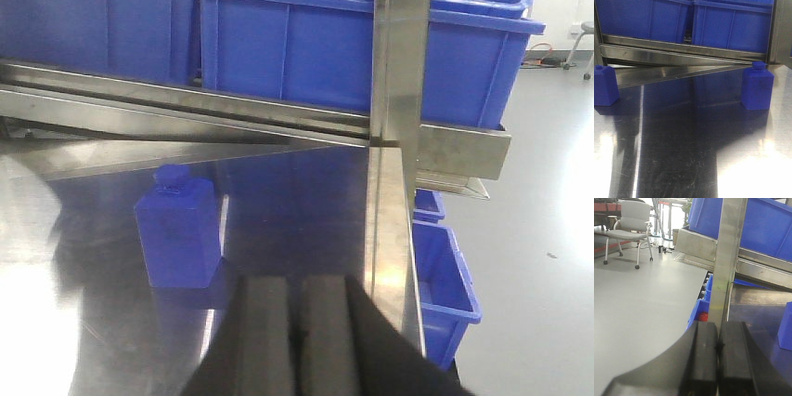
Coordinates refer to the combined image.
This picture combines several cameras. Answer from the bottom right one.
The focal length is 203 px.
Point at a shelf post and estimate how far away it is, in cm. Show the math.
Position in the image: (726, 259)
Opposite edges: (715, 262), (735, 266)
Apparent size = sqrt((735 - 715)**2 + (266 - 262)**2) = 20 px
Real size ~ 6.0 cm
Distance from the camera = focal length * real size / apparent size = 203 * 6.0 / 20 = 60.9 cm
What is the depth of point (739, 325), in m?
0.105
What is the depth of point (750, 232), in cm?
66.0
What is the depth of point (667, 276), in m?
2.659
